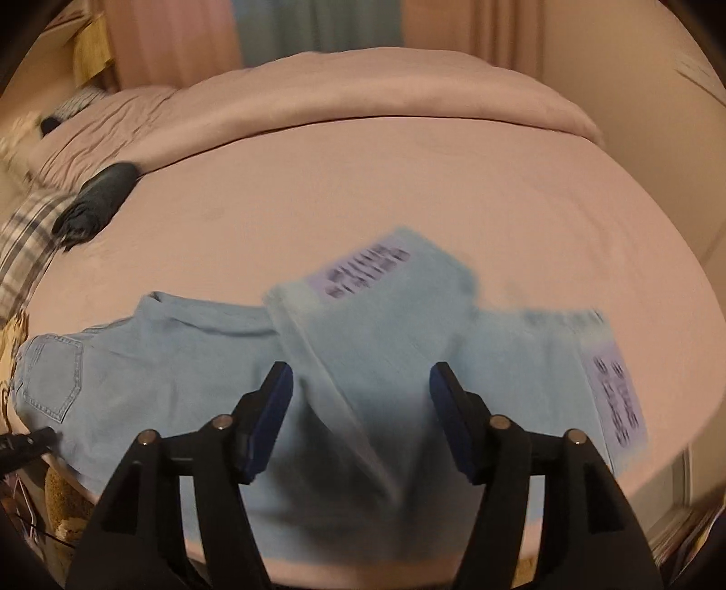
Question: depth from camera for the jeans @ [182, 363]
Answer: 19.8cm

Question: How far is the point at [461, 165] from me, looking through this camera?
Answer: 36.2cm

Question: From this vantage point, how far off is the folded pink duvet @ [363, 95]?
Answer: 47.7cm

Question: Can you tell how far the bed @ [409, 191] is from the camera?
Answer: 32.8cm

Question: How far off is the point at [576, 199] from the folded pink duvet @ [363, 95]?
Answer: 45.3cm

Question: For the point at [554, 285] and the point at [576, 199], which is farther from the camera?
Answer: The point at [576, 199]

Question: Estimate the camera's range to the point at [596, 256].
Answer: 24.4cm

